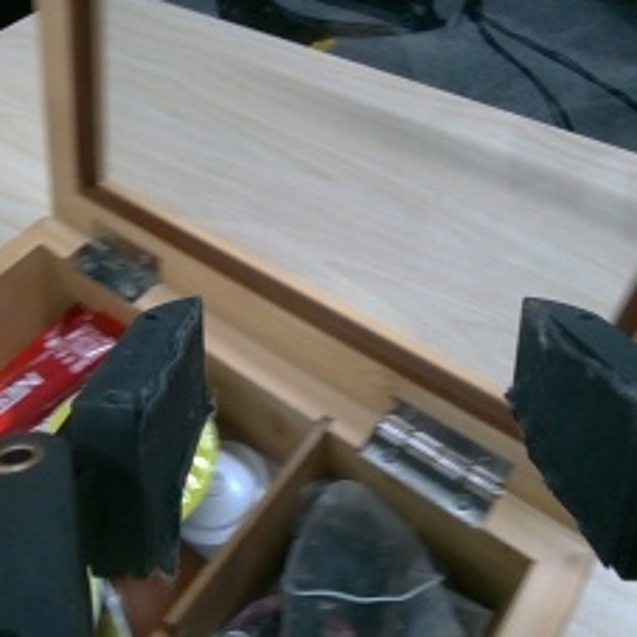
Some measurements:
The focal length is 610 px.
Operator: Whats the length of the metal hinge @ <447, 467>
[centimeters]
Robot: That's around 3.8 cm.
